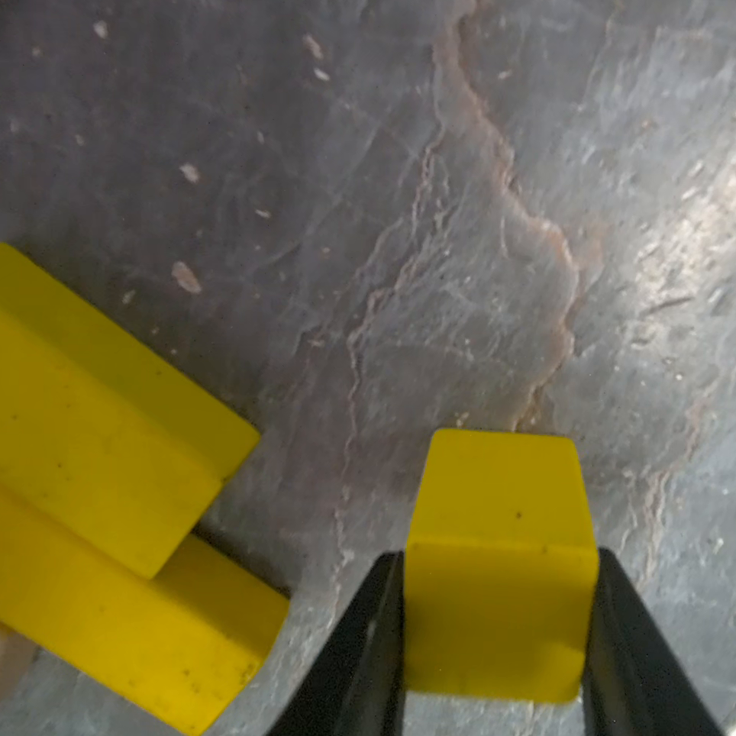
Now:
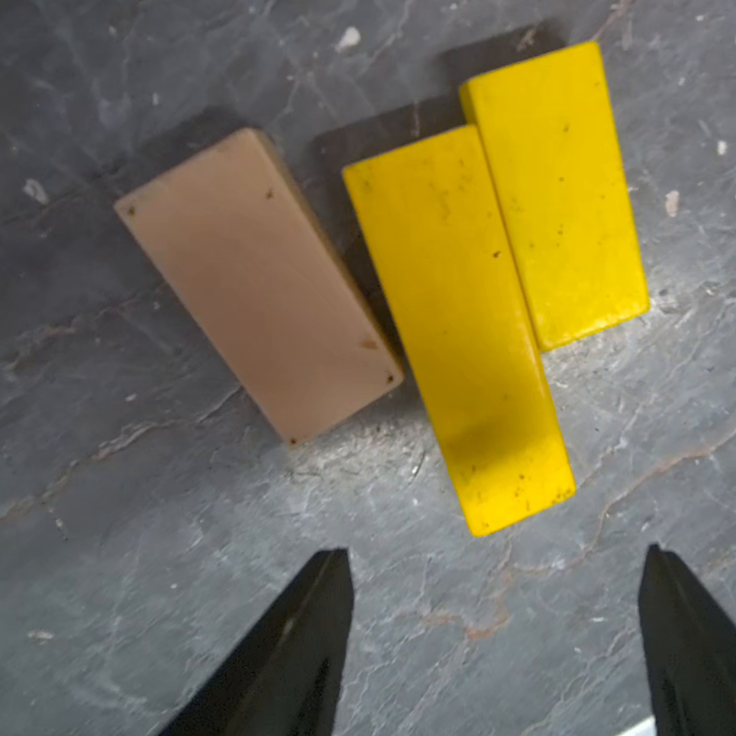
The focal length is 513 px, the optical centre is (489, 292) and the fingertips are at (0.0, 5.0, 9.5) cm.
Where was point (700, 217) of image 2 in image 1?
[231, 268]
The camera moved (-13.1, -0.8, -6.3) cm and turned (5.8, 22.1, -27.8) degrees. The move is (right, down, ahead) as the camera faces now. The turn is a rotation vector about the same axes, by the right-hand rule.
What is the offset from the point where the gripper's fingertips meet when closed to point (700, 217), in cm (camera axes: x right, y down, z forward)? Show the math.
Match in image 1: (231, 268)
Lens distortion: small
With the camera's turn undone = (231, 268) rotated by (-5.8, -22.1, 27.8) degrees = (-32, 107)
Shift in x = -32 - 700 = -732 px
Pixels from centre = -32 - 489 = -521 px
Depth = (focal length * move right - pixels from centre * move ahead) / shift = (513 * (-13.1) - (-521) * (-6.3)) / (-732) = (-6720.3 - 3282.3) / (-732) = -10002.6 / (-732) = 13.7 cm
Right of the camera = (x - centre x) * depth / focal length = (700 - 489) * 13.7 / 513 = 5.6 cm
Down from the camera = (y - centre y) * depth / focal length = (217 - 292) * 13.7 / 513 = -2.0 cm
Offset = (right, down, depth) - fingertips = (5.6, -2.0, 13.7) - (0.0, 5.0, 9.5) = (5.6, -7.0, 4.2) cm
Between the fingers? no
